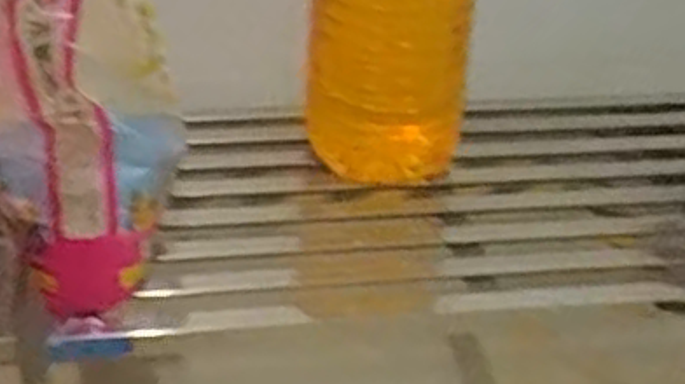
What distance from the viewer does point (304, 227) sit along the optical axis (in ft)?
5.388

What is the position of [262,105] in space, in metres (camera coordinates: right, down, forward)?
(-0.145, -0.158, 1.879)

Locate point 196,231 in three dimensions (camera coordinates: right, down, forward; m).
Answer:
(-0.225, 0.060, 1.596)

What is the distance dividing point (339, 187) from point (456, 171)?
0.213 meters

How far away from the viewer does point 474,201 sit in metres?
1.700

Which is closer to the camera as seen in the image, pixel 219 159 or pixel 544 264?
pixel 544 264

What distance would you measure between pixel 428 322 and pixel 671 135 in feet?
1.904

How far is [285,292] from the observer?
1.523 metres

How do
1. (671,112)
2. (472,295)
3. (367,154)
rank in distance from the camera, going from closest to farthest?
1. (472,295)
2. (367,154)
3. (671,112)

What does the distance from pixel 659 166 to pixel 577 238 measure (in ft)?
0.815

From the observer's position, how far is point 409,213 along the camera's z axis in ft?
5.471

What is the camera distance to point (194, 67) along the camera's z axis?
1.982 meters

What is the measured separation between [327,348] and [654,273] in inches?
22.11

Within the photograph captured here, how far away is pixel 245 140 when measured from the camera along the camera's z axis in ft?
6.143

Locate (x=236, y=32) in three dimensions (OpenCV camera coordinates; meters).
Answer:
(-0.196, -0.296, 1.900)

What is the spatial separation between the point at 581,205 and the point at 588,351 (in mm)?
241

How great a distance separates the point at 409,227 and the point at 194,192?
1.134 feet

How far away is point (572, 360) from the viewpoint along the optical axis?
1.749 m

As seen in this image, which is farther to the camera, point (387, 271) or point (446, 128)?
point (446, 128)

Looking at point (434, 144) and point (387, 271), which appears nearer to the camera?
point (387, 271)

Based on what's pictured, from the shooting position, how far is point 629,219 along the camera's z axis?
172.3cm

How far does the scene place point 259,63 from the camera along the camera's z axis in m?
1.871

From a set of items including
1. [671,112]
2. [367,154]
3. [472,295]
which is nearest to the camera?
[472,295]
